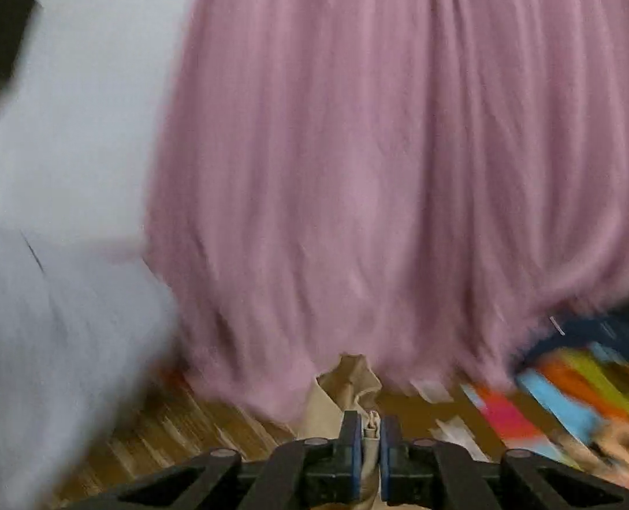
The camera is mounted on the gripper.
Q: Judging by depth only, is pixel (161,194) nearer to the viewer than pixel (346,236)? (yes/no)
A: no
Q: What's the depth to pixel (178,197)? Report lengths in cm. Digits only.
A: 116.9
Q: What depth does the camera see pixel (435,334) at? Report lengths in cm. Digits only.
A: 112.8
